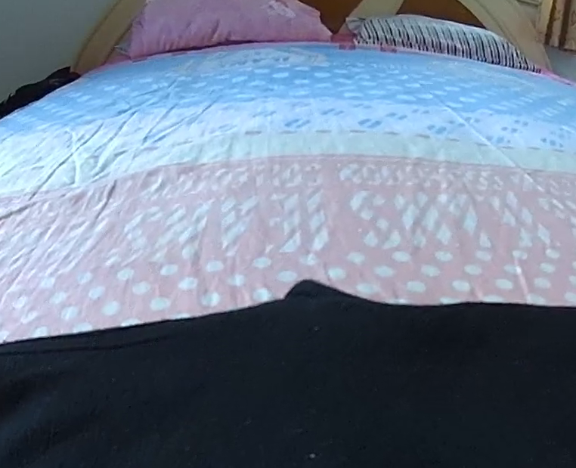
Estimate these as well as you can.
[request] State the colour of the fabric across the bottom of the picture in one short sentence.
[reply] The fabric is black.
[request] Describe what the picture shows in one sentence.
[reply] A bed with a pink, white and blue patterned sheet has two pillows against its headboard, with black fabric filling the foreground.
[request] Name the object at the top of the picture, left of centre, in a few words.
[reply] A pink pillow
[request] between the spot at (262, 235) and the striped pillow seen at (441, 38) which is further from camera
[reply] striped pillow seen at (441, 38)
